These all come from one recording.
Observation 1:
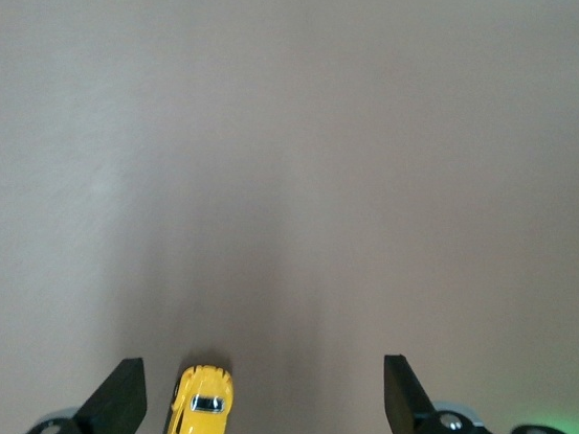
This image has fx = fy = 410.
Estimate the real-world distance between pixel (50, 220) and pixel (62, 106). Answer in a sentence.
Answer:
I'd say 3.5 inches.
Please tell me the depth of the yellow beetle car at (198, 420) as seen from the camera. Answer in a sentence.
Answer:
I'd say 12.3 inches.
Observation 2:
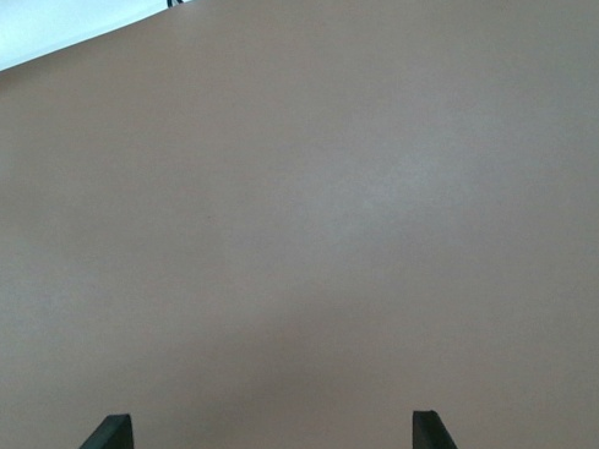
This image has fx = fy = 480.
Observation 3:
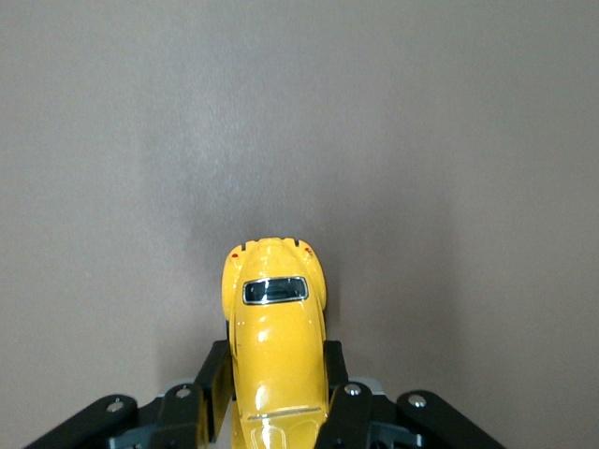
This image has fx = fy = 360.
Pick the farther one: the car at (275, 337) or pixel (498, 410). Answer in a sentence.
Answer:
I think pixel (498, 410).
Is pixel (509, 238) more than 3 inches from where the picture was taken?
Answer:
yes
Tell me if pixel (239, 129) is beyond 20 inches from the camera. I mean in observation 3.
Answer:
no
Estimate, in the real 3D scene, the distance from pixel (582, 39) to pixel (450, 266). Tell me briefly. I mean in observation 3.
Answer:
approx 5.5 inches
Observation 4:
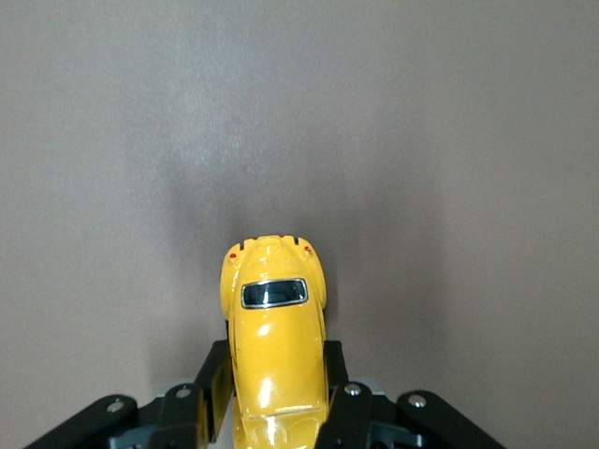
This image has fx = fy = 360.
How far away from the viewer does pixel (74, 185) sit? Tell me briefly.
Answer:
About 6.5 inches.
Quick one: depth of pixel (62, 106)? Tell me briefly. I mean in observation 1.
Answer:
Close to 12.5 inches.
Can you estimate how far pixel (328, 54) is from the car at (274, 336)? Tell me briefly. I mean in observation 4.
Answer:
approx 5.2 inches
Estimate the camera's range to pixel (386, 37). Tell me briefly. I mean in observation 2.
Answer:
Roughly 25.3 inches from the viewpoint.
